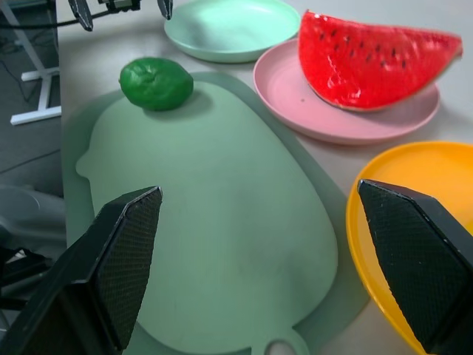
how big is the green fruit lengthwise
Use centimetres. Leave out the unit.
7.0
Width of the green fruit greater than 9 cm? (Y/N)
N
